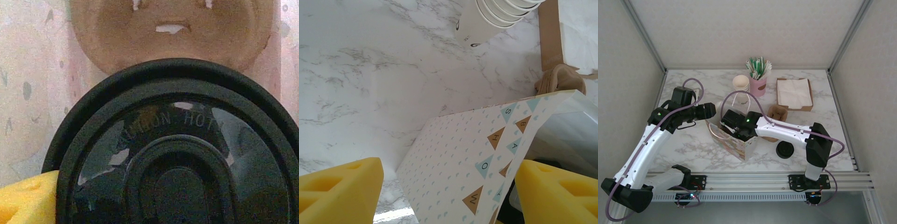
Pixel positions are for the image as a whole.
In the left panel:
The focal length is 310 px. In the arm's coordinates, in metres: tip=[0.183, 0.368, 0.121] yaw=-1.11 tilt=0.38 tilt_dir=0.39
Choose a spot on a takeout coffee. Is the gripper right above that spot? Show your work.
Takeout coffee: pixel (179, 178)
Where the gripper would land: (180, 189)
Offset right in the picture ≈ -0.001 m
Offset up in the picture ≈ 0.009 m
Picture right, in the arm's axes = (cos(yaw), sin(yaw)) = (cos(-1.11), sin(-1.11)) = (0.445, -0.896)
Picture up, in the arm's axes = (-sin(yaw), cos(yaw)) = (0.896, 0.445)
Move = offset right * picture right + offset up * picture up = -0.001 * (0.445, -0.896) + 0.009 * (0.896, 0.445) = (0.008, 0.005) m
Goal = tip + move = (0.183, 0.368) + (0.008, 0.005) = (0.191, 0.373) m
Length of the move = sqrt(0.008^2 + 0.005^2) = 0.009 m
Lined up (within 0.02 m)? 0.009 < 0.02, so yes
